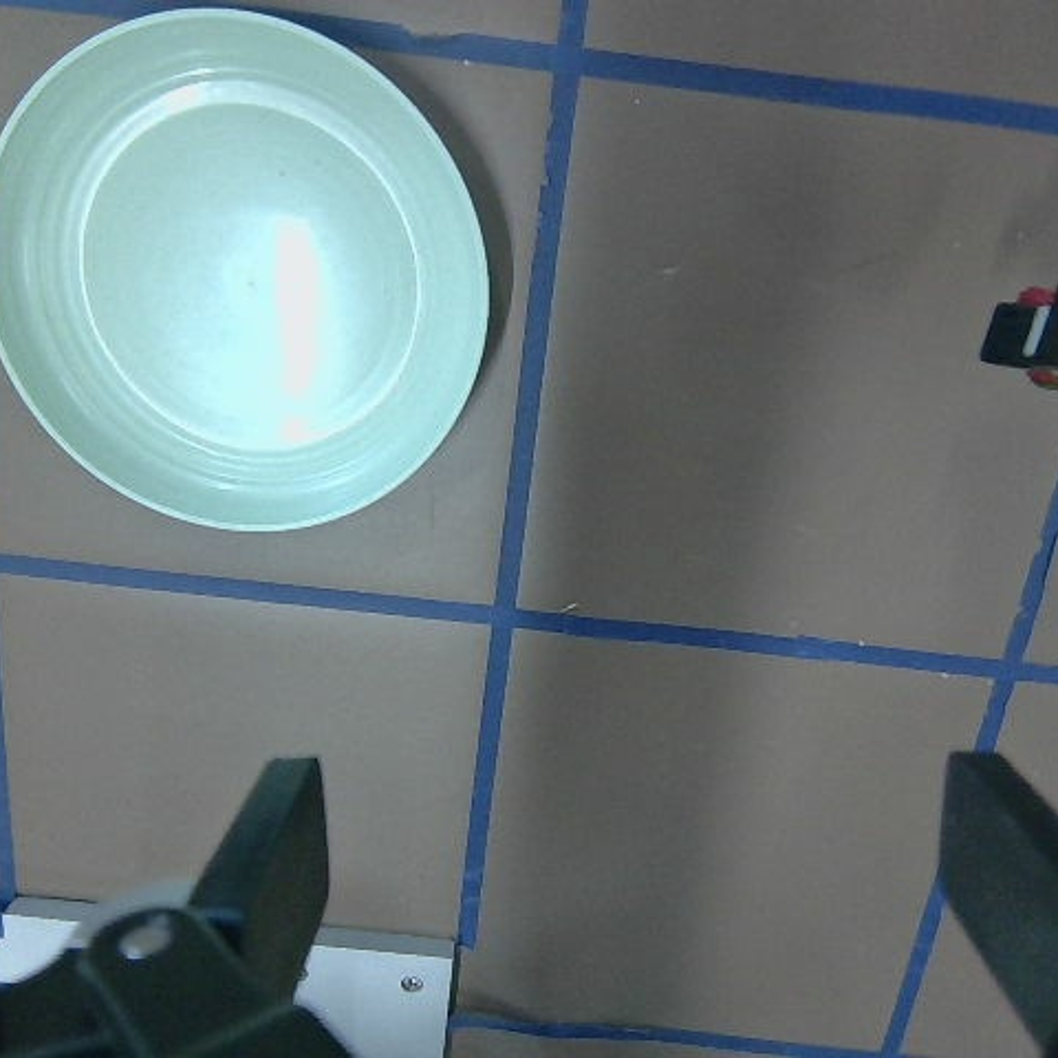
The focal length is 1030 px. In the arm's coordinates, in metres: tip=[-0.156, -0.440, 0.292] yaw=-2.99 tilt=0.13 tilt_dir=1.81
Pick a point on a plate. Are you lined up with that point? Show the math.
Plate: pixel (234, 258)
Spot straight below the gripper: (591, 386)
Error right in the image ≈ -0.141 m
Error up in the image ≈ 0.056 m
Image right, in the arm's axes = (cos(yaw), sin(yaw)) = (cos(-2.99), sin(-2.99)) = (-0.989, -0.151)
Image up, in the arm's axes = (-sin(yaw), cos(yaw)) = (0.151, -0.989)
Move = error right * image right + error up * image up = -0.141 * (-0.989, -0.151) + 0.056 * (0.151, -0.989) = (0.148, -0.034) m
Goal = tip + move = (-0.156, -0.440) + (0.148, -0.034) = (-0.008, -0.474) m
Length of the move = sqrt(0.148^2 + (-0.034)^2) = 0.152 m
Lined up (within 0.02 m)? 0.152 >= 0.02, so no
